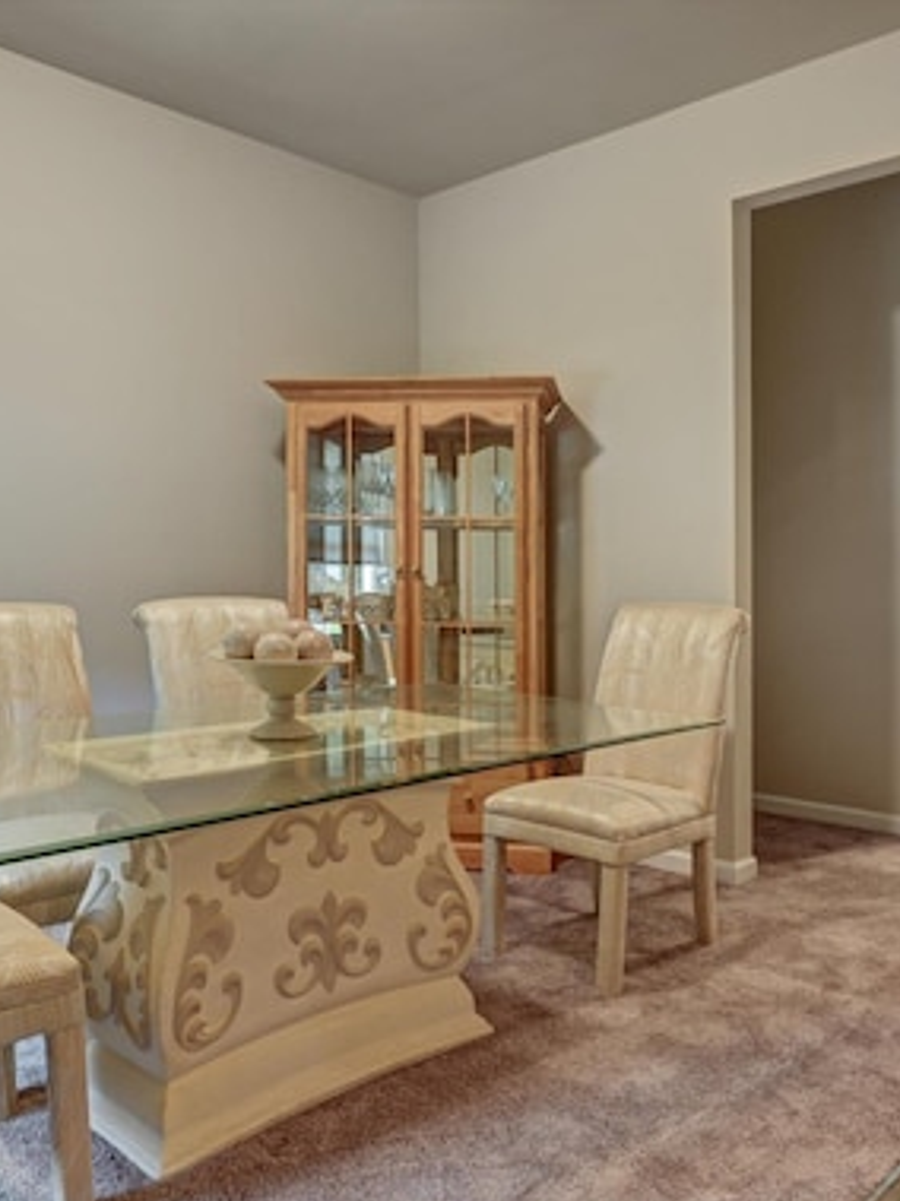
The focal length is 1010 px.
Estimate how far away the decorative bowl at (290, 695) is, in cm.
222.6
